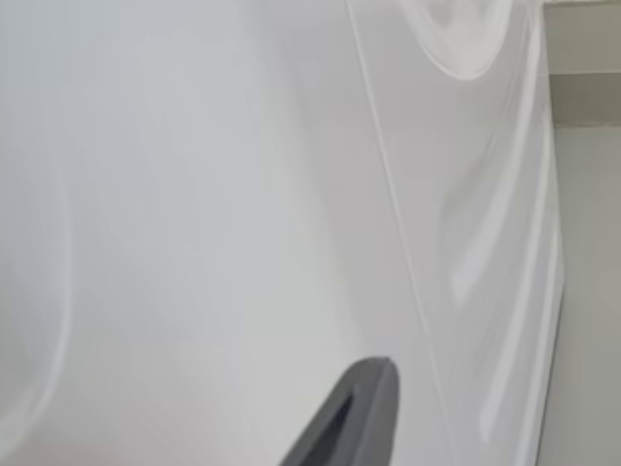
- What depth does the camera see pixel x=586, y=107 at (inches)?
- About 35.7 in.
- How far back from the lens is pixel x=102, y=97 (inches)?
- About 8.3 in.
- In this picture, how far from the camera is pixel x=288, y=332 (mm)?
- About 241 mm.
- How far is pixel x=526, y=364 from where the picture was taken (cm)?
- About 49.3 cm.
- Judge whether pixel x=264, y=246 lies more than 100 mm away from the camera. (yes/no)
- Yes.
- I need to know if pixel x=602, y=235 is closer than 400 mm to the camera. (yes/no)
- No.
